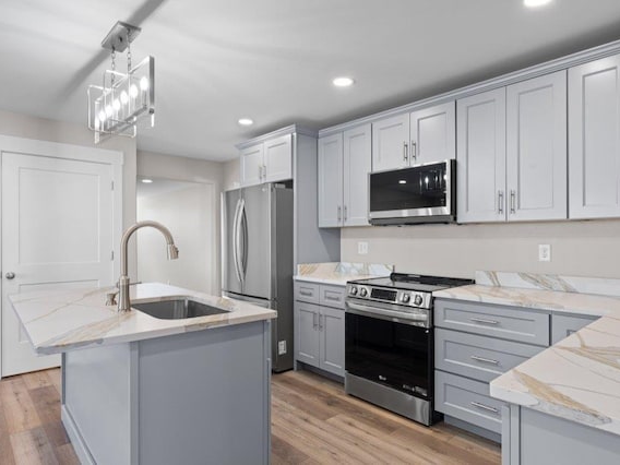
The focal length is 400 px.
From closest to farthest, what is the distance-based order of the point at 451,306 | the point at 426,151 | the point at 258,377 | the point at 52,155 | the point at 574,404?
the point at 574,404 < the point at 258,377 < the point at 451,306 < the point at 426,151 < the point at 52,155

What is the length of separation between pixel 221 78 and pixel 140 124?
1622 mm

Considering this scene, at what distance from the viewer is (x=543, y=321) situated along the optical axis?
2.13 meters

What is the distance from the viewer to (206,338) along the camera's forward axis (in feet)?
5.61

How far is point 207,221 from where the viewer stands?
5.89 meters

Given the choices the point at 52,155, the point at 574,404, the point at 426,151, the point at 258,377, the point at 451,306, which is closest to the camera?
the point at 574,404

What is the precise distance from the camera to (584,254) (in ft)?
8.29

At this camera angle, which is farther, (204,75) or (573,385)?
(204,75)

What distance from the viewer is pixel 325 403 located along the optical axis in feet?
9.87

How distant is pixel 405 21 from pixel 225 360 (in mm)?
1910

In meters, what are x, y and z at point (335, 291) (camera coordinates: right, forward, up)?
(0.22, 3.35, -0.50)

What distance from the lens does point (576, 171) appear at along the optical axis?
2.32 meters

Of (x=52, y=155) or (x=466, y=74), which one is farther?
(x=52, y=155)

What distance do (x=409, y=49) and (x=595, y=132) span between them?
1.15 metres

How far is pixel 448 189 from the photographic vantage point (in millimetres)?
2855

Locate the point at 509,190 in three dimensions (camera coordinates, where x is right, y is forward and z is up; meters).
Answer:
(1.31, 2.61, 0.28)

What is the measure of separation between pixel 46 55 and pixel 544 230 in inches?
134

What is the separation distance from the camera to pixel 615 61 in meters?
2.16

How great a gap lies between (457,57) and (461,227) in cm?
128

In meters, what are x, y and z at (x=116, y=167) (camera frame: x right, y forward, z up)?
(-2.06, 4.23, 0.69)

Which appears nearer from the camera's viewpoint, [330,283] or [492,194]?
[492,194]

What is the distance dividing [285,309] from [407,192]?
62.3 inches

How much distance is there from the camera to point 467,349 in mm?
2451
